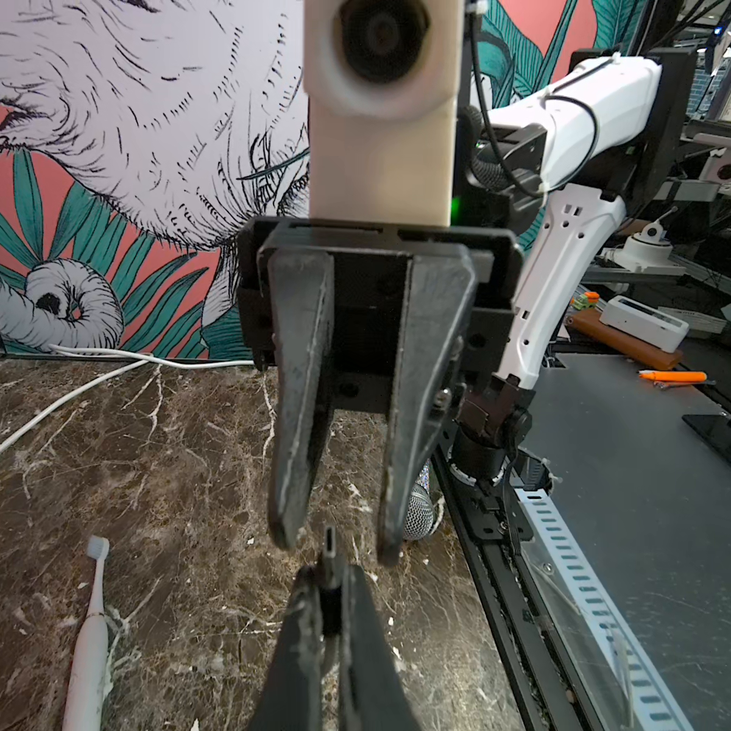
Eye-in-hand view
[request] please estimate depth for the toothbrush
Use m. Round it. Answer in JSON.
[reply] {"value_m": 0.31}
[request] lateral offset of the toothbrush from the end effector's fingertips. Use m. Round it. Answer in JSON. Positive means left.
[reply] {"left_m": 0.19}
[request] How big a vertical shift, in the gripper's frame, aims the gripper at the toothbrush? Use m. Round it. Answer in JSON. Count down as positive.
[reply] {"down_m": 0.26}
